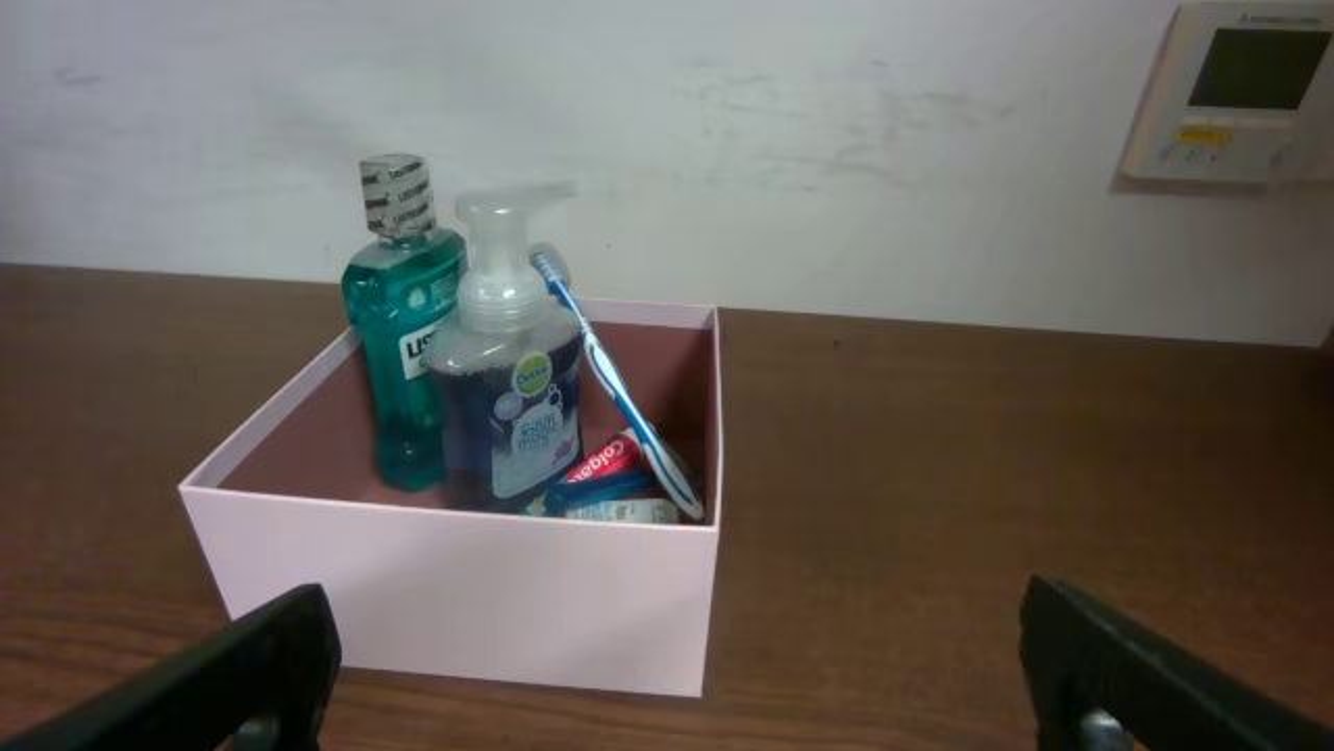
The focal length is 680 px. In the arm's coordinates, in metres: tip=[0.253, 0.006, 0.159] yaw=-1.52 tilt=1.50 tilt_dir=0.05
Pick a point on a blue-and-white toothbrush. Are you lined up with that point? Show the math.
Blue-and-white toothbrush: pixel (663, 455)
Spot straight below the gripper: below the image
Offset right in the image ≈ 0.005 m
Offset up in the image ≈ 0.222 m
Image right, in the arm's axes = (cos(yaw), sin(yaw)) = (cos(-1.52), sin(-1.52)) = (0.051, -0.999)
Image up, in the arm's axes = (-sin(yaw), cos(yaw)) = (0.999, 0.051)
Move = offset right * image right + offset up * image up = 0.005 * (0.051, -0.999) + 0.222 * (0.999, 0.051) = (0.222, 0.006) m
New position = tip + move = (0.253, 0.006) + (0.222, 0.006) = (0.475, 0.012) m
Length of the move = sqrt(0.222^2 + 0.006^2) = 0.222 m
Lined up (within 0.02 m)? 0.222 >= 0.02, so no
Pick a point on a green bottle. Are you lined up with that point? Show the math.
Green bottle: pixel (401, 278)
Spot straight below the gripper: below the image
Offset right in the image ≈ -0.123 m
Offset up in the image ≈ 0.236 m
Image right, in the arm's axes = (cos(yaw), sin(yaw)) = (cos(-1.52), sin(-1.52)) = (0.051, -0.999)
Image up, in the arm's axes = (-sin(yaw), cos(yaw)) = (0.999, 0.051)
Move = offset right * image right + offset up * image up = -0.123 * (0.051, -0.999) + 0.236 * (0.999, 0.051) = (0.229, 0.135) m
New position = tip + move = (0.253, 0.006) + (0.229, 0.135) = (0.482, 0.141) m
Length of the move = sqrt(0.229^2 + 0.135^2) = 0.266 m
Lined up (within 0.02 m)? 0.266 >= 0.02, so no
